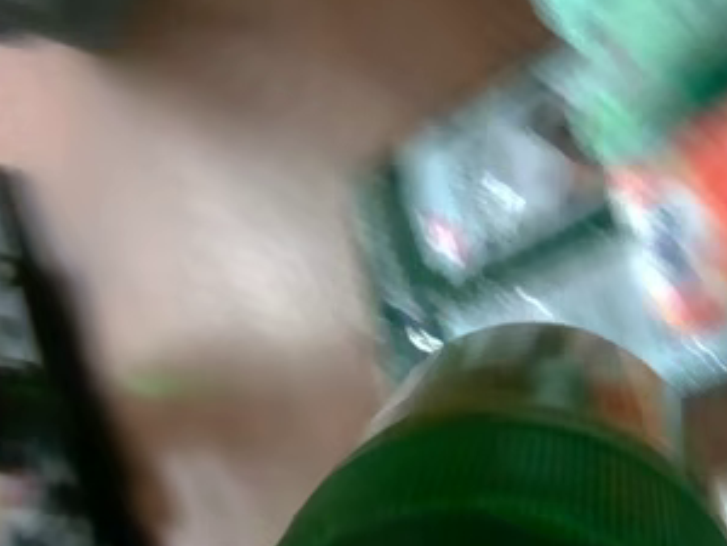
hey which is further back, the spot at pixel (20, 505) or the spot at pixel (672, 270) The spot at pixel (20, 505).
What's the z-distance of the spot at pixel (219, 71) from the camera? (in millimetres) 449 mm.
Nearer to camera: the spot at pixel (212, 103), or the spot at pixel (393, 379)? The spot at pixel (393, 379).
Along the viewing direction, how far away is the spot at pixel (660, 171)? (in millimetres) 224 mm.
